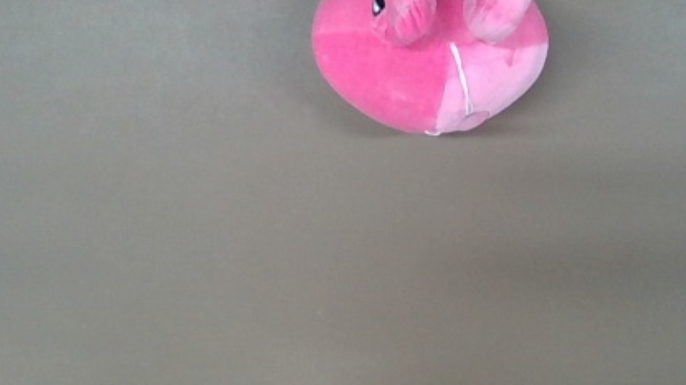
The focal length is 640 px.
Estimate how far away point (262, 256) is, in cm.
63.7
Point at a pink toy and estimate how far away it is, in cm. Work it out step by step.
Location: (428, 35)
Edge pixels: (317, 9), (539, 72)
Size in the image = sqrt((539 - 317)^2 + (72 - 9)^2) = 231 px
Physical size: about 18.4 cm
Depth = focal length * physical size / size in the image = 640 * 18.4 / 231 = 51.0 cm
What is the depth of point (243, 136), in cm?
61.9
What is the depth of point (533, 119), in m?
0.606
